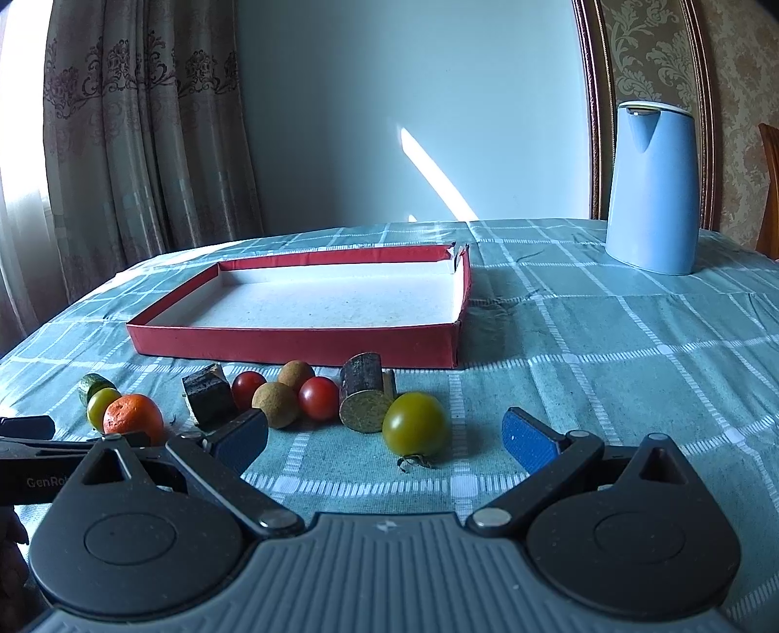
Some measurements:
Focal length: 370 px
[request] If paint floods the photo upward from the bottom, does the red cherry tomato located at (317, 396) stay clear of it longer than the kettle?
[reply] no
[request] If a cloth were dragged sideways across the view toward the right, which would be the final one it met, the kettle or the red cherry tomato located at (317, 396)?
[reply] the kettle
[request] After swapping the kettle with the round green tomato located at (415, 427), is the kettle on the right or left side of the round green tomato located at (415, 427), as seen by the camera?
[reply] left
[request] If the image is revealed gradually from the bottom up, which of the kettle or the round green tomato located at (415, 427) appears first?
[reply] the round green tomato
